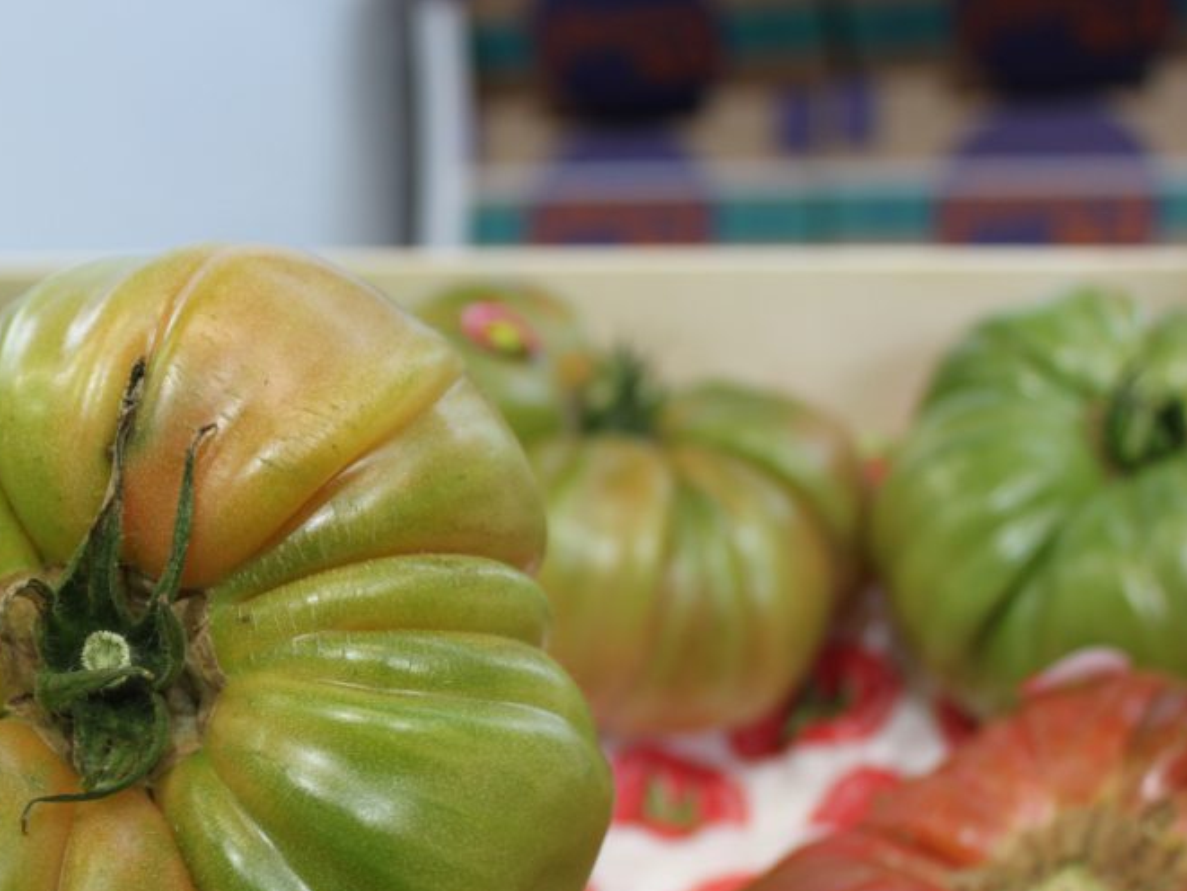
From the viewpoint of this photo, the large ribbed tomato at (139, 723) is 0.287m away.
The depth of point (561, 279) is 0.587m.
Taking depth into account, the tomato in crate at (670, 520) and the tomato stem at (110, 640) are 0.235m apart.
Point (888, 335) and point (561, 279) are 0.082m apart.
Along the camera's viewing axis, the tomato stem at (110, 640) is 0.285m out.
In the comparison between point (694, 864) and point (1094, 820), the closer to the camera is point (1094, 820).
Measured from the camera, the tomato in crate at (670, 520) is 0.494m away.
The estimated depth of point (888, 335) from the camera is 0.573m.
